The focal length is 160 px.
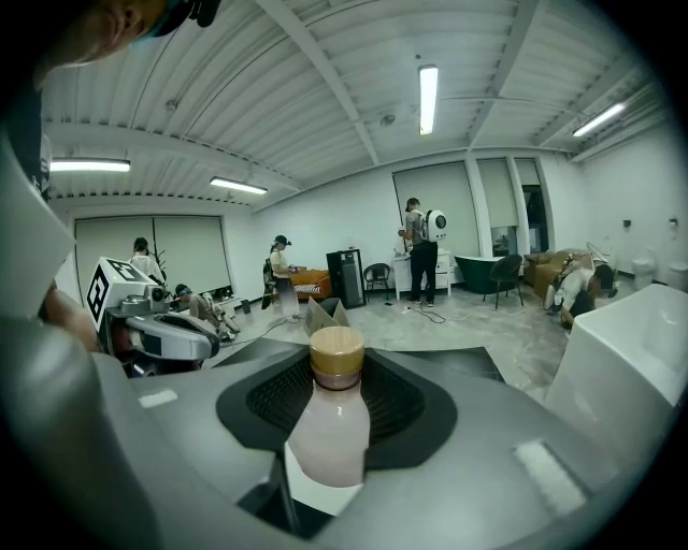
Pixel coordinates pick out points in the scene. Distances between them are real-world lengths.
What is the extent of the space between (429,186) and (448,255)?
1.508 metres

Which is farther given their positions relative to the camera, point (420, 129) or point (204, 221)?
point (204, 221)

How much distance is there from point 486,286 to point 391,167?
287.2cm

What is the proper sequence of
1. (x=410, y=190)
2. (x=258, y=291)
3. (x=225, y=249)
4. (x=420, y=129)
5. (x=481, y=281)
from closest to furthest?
(x=420, y=129), (x=481, y=281), (x=410, y=190), (x=225, y=249), (x=258, y=291)

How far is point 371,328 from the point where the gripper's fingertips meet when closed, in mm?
2064

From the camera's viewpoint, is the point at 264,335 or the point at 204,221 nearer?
the point at 264,335

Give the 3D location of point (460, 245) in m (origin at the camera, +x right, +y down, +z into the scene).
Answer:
(2.376, -0.532, 2.866)

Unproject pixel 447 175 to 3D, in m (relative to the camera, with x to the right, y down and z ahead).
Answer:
(2.117, -1.954, 2.690)

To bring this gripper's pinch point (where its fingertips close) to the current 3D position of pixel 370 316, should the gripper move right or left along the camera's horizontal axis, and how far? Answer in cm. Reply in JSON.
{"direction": "right", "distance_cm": 41.1}

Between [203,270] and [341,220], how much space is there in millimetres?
3510

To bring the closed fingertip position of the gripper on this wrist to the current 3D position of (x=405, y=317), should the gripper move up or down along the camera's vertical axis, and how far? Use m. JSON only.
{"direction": "down", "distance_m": 0.581}

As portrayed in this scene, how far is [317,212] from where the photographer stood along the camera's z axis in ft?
12.143

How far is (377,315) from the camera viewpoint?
92.94 inches

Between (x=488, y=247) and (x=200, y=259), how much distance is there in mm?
6276

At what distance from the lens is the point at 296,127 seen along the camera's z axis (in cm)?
172.2

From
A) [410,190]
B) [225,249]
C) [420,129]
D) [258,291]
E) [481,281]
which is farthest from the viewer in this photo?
[258,291]

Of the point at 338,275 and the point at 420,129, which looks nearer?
the point at 420,129

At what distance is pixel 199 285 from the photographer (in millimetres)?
3094

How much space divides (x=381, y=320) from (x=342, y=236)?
6.922 feet

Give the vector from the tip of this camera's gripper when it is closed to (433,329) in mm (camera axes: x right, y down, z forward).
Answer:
(1057, 619, 1588)

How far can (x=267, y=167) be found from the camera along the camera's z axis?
8.349 feet

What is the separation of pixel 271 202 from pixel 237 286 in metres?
2.430

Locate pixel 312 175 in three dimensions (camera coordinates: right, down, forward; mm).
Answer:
(-699, -2155, 3304)

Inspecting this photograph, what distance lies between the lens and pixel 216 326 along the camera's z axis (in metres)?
2.090

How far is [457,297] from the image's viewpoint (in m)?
2.403

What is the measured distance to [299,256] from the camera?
13.408ft

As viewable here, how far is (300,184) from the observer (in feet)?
11.463
